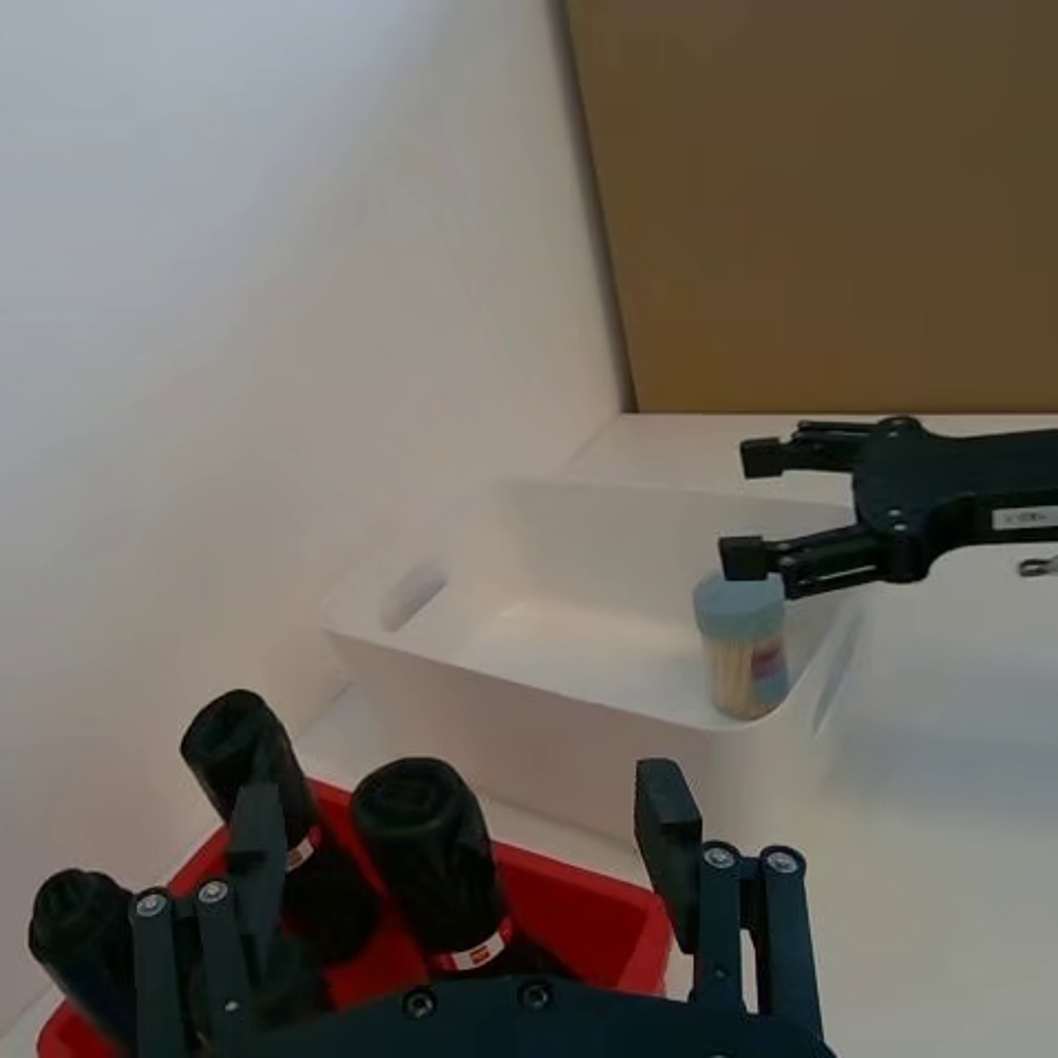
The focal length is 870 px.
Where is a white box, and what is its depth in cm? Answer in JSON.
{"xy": [520, 639], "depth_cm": 65.0}
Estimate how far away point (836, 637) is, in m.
0.41
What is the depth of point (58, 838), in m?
0.49
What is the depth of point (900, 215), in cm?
73.5
